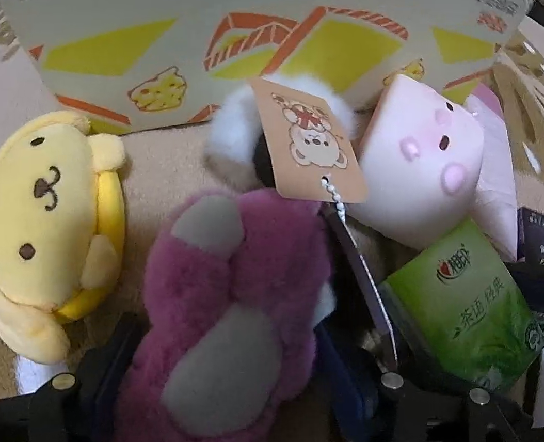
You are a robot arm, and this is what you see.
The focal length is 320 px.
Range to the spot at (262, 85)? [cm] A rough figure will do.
12 centimetres
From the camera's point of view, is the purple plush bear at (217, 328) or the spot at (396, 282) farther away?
The spot at (396, 282)
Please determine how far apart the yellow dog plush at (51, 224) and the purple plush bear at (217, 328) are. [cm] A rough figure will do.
7 centimetres
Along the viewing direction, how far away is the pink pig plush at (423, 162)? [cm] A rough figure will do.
11 centimetres
